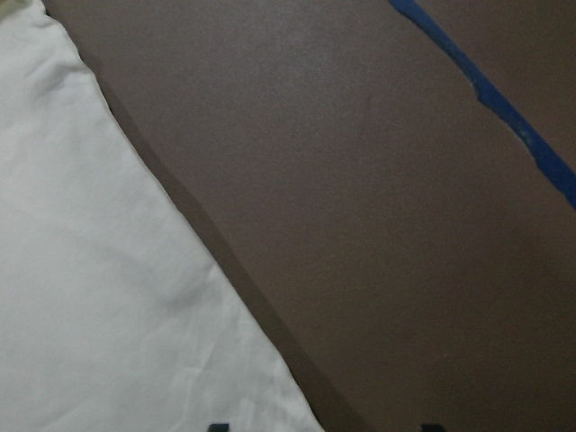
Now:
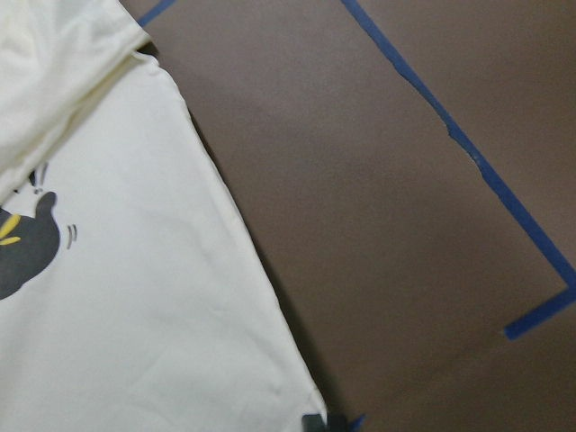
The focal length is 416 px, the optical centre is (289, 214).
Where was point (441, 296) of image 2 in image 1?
[475, 364]
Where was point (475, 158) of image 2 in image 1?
[523, 135]
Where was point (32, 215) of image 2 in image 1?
out of view
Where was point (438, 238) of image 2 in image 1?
[467, 265]
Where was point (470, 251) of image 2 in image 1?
[521, 287]
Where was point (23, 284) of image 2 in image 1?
out of view
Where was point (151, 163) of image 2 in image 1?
[32, 154]
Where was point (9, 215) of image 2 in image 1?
out of view
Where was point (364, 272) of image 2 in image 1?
[347, 321]
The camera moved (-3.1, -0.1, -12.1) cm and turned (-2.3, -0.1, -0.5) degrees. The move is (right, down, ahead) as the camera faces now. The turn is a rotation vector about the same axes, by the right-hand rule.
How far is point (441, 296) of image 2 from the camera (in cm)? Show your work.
In image 1: (475, 364)
Lens distortion: small
With the camera's turn undone = (475, 364) rotated by (2.3, 0.1, 0.5) degrees = (472, 347)
Disparity in y = 347 - 296 = 51 px
Pixels from centre = 347 - 214 = 133 px
Depth = (focal length × move down - pixels from centre × move ahead) / disparity = (416 × (-0.1) - 133 × (-12.1)) / 51 = (-41.6 - (-1609.3)) / 51 = 1567.7 / 51 = 30.7 cm
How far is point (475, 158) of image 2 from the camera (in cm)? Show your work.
In image 1: (523, 135)
Lens distortion: small
With the camera's turn undone = (523, 135) rotated by (2.3, 0.1, 0.5) degrees = (527, 120)
Disparity in x = 527 - 475 = 52 px
Pixels from centre = 527 - 289 = 238 px
Depth = (focal length × move right - pixels from centre × move ahead) / disparity = (416 × (-3.1) - 238 × (-12.1)) / 52 = (-1289.6 - (-2879.8)) / 52 = 1590.2 / 52 = 30.6 cm
